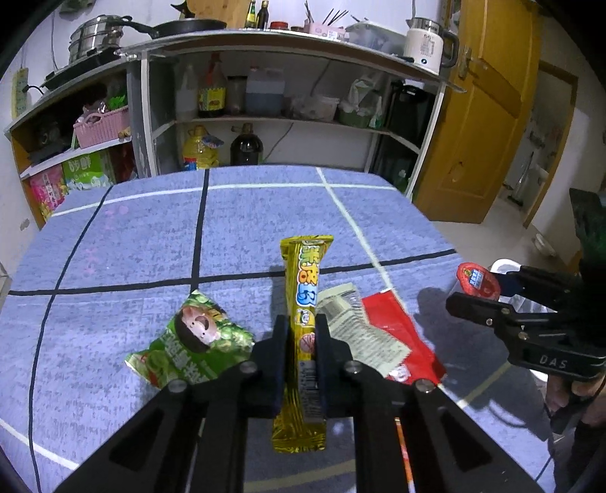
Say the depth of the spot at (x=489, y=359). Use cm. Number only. 14.7
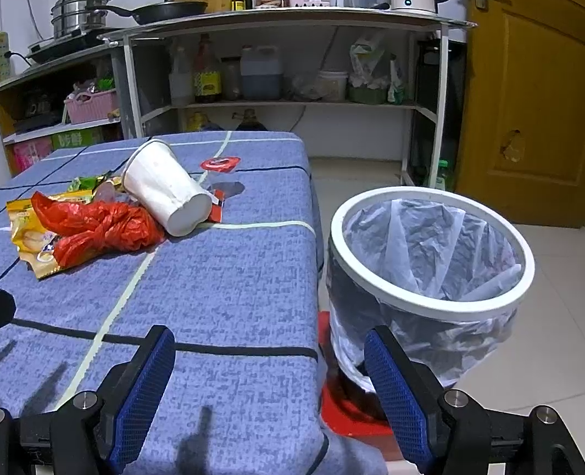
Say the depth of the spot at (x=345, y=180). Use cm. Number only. 150.8
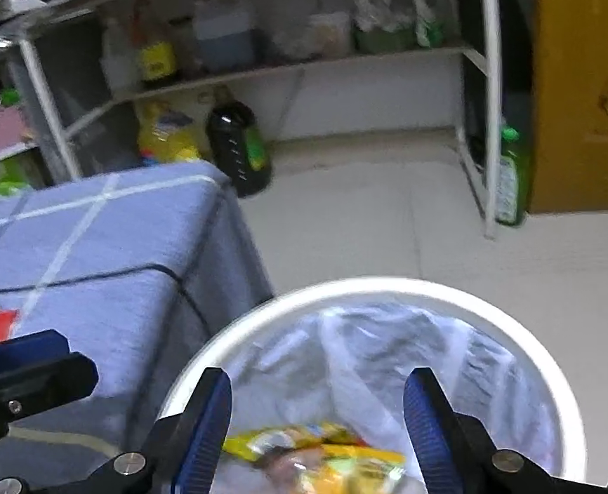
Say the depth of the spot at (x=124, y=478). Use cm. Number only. 6.9
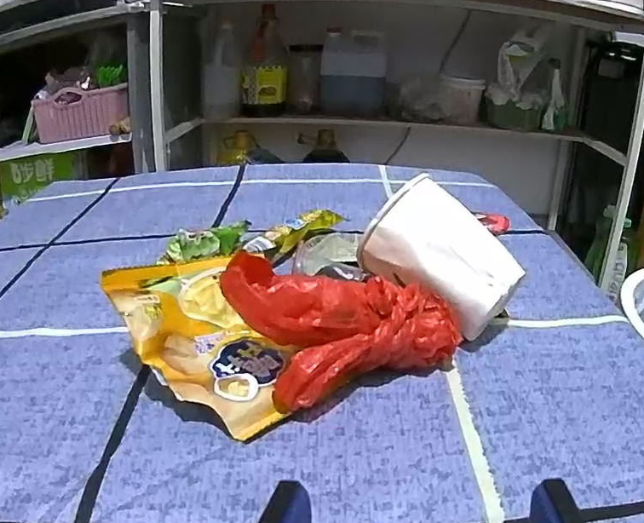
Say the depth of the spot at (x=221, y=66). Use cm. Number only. 121.2
